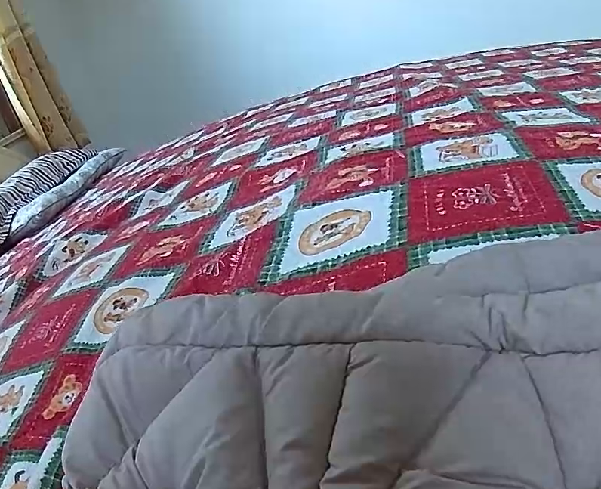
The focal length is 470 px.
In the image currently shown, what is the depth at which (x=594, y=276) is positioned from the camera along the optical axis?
10.5 centimetres

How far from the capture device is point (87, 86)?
209.6cm

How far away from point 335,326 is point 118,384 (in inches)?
2.64

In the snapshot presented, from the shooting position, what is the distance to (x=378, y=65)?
1954 mm

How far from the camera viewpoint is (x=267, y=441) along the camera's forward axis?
0.10m

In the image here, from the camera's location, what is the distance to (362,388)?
0.336 ft

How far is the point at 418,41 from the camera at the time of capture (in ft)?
6.16

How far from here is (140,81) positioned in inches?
83.63

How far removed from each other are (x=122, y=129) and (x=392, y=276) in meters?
2.32

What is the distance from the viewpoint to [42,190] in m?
1.18

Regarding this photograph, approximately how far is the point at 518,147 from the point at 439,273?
28.0cm

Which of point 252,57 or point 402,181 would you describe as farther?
point 252,57

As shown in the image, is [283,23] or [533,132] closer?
[533,132]

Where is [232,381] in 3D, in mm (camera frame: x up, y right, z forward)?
(-33, -18, 112)

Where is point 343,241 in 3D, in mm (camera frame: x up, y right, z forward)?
(2, 28, 300)

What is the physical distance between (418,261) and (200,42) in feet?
6.85

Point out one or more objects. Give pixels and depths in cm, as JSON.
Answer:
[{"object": "beige quilted garment", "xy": [525, 451], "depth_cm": 8.5}, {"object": "striped pillow", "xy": [19, 202], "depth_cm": 109.9}, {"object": "red checked cartoon-print sheet", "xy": [449, 179], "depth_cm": 32.5}]

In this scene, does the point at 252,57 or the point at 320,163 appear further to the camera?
the point at 252,57
